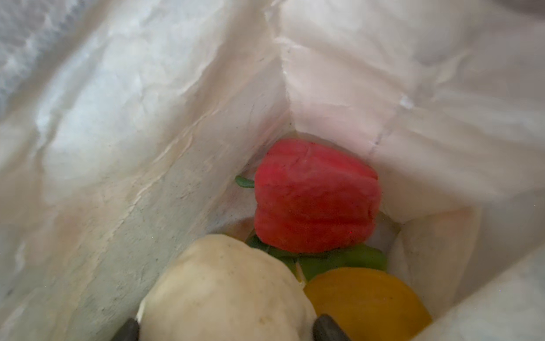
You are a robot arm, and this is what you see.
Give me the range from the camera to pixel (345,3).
about 8.4 centimeters
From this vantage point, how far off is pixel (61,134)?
about 6.8 centimeters
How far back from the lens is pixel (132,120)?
about 8.0 centimeters
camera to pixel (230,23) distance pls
about 8.1 centimeters
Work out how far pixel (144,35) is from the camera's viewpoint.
about 6.7 centimeters
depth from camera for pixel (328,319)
about 9.2 centimeters
